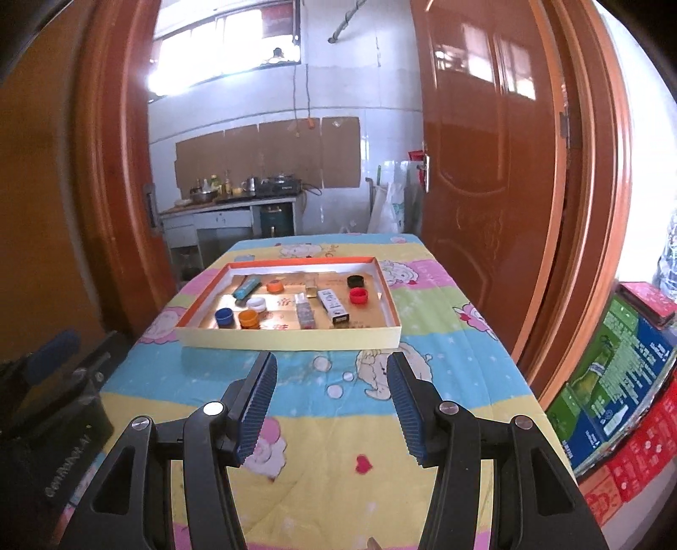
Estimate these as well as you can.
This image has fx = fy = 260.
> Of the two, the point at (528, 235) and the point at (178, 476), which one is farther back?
the point at (528, 235)
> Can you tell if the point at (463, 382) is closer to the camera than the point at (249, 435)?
no
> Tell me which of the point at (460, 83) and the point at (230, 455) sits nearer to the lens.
the point at (230, 455)
